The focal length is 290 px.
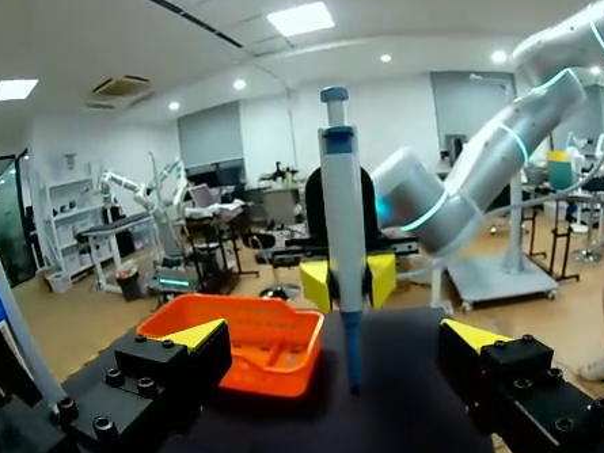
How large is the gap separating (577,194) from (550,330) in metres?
1.10

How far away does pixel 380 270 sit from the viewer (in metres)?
0.18

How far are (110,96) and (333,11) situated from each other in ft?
11.09

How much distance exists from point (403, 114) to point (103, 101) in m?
5.04

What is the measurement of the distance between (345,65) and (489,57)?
7.671 feet

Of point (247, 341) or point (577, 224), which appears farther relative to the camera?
point (577, 224)

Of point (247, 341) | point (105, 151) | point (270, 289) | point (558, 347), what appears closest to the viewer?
point (247, 341)

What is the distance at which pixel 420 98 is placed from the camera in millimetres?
4422

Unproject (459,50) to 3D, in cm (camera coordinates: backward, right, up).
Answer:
(-308.3, 217.7, 251.4)

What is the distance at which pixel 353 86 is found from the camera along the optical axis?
15.151ft

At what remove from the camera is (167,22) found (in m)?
1.99

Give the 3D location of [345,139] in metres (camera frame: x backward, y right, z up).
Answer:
(-0.163, 0.025, 0.052)

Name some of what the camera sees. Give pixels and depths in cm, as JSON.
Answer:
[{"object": "orange bin", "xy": [243, 342], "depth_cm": 49.7}, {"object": "pipette", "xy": [344, 247], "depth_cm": 17.7}]

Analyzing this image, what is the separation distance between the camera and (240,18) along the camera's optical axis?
89.82 inches

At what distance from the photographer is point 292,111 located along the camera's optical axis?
5.14m

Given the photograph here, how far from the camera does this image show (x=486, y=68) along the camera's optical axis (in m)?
3.73

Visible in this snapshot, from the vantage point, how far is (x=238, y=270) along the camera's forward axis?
304.1 centimetres

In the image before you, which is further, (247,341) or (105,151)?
(105,151)
